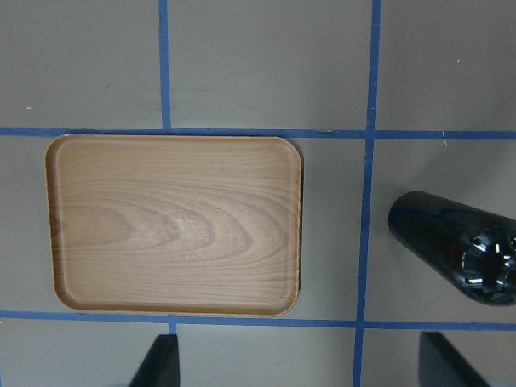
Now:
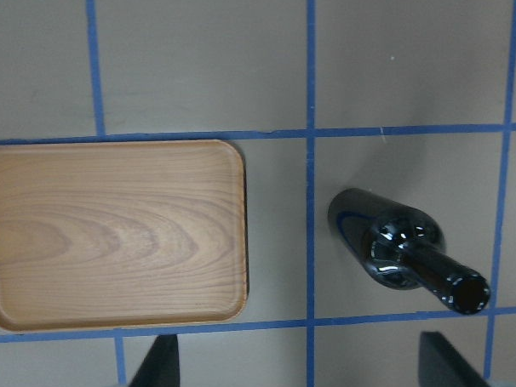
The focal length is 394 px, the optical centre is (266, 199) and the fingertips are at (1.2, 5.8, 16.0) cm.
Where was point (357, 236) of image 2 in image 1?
[434, 244]
